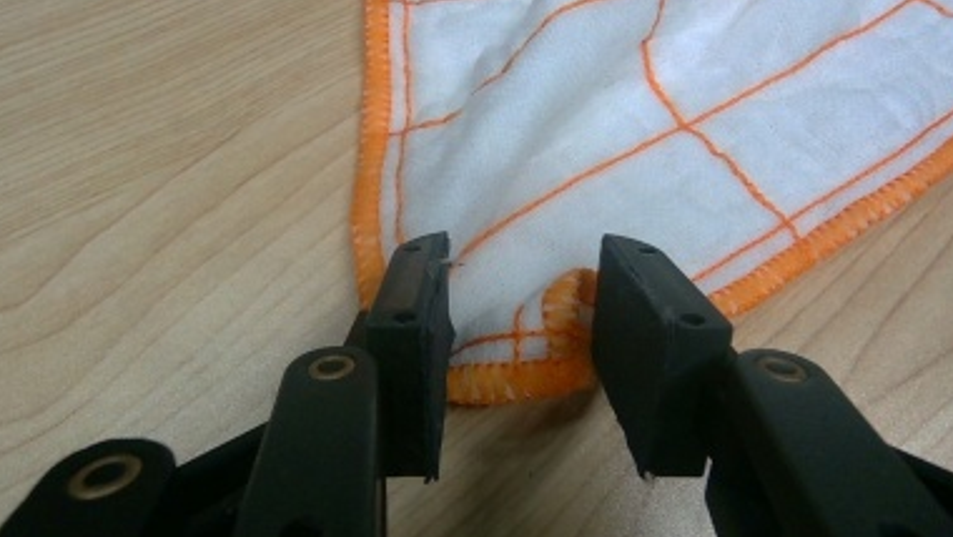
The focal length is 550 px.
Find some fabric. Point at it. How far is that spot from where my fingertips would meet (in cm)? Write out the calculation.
Where the fingertips would meet: at (520, 300), depth ≈ 11.4 cm
Fabric: at (710, 109), depth ≈ 12.8 cm
Forward = object depth − fingertip depth = 12.8 − 11.4 = 1.4 cm
Right of the fingertips ≈ 4.6 cm
Down from the fingertips ≈ -4.4 cm
Total distance = √(forward² + right² + down²) = √(1.4² + 4.6² + (-4.4)²) = 6.5 cm
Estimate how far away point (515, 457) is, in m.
0.104
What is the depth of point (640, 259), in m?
0.088
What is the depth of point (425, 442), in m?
0.076
